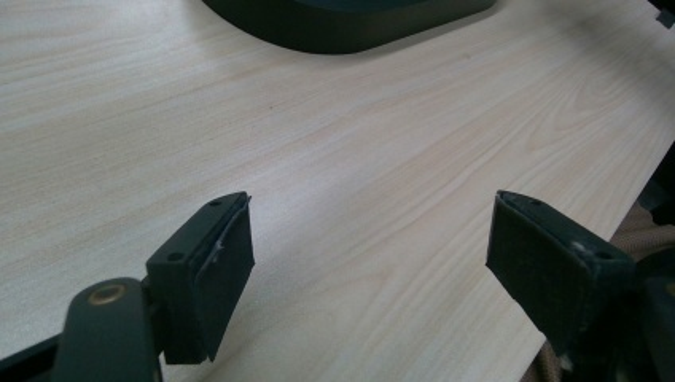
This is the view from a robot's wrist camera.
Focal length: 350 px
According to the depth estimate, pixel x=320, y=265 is 0.144 m from the camera.
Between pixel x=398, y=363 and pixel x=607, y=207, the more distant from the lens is pixel x=607, y=207.
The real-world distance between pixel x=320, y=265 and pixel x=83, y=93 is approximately 0.124 m.
